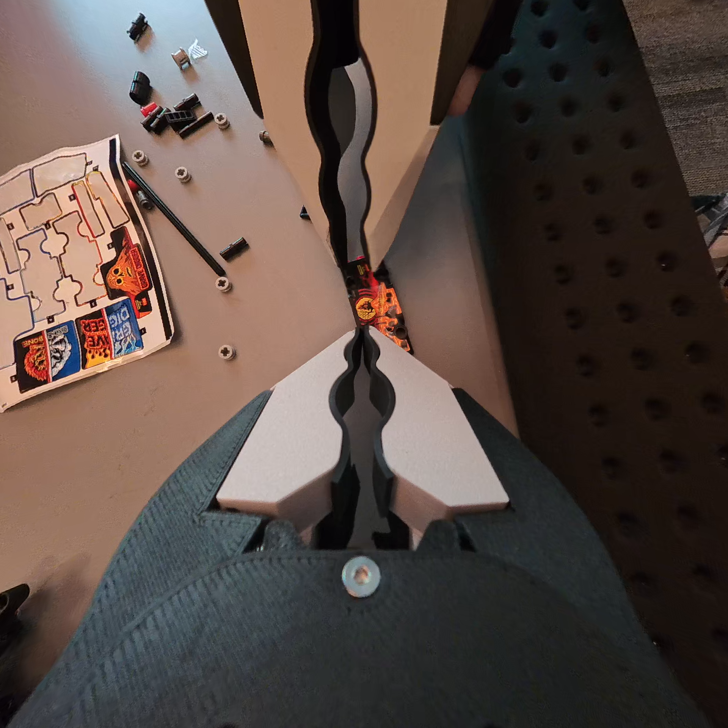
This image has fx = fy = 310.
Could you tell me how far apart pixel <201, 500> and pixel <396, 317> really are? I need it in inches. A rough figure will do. 5 inches
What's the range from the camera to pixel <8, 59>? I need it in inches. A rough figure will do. 8 inches
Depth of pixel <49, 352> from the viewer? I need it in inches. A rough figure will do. 7 inches
